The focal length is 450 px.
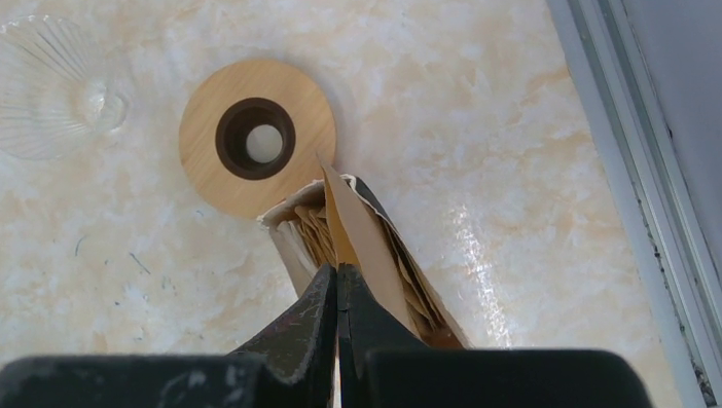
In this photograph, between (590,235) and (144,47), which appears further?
(144,47)

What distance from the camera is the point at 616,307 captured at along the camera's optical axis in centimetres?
33.7

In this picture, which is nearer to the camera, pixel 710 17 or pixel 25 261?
pixel 710 17

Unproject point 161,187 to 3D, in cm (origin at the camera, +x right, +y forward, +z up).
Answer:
(-16.3, 36.0, 1.3)

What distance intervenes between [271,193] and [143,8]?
195 mm

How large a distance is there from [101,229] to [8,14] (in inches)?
7.93

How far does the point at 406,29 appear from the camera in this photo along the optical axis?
1.149 ft

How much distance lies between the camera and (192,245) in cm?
35.8

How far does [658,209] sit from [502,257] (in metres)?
0.139

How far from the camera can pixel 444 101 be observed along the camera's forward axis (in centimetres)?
34.8

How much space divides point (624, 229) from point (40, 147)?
0.478 metres

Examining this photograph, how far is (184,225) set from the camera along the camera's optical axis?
0.359 m

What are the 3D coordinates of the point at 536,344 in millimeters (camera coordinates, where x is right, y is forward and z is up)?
(134, 340, -108)

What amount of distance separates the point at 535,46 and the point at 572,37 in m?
0.030

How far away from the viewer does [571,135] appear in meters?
0.342

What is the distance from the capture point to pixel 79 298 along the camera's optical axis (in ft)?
1.192

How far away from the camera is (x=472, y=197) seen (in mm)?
345

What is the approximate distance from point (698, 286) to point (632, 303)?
7.6 cm

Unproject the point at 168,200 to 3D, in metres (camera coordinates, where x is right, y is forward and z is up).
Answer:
(-0.158, 0.360, 0.003)

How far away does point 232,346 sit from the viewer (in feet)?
1.164
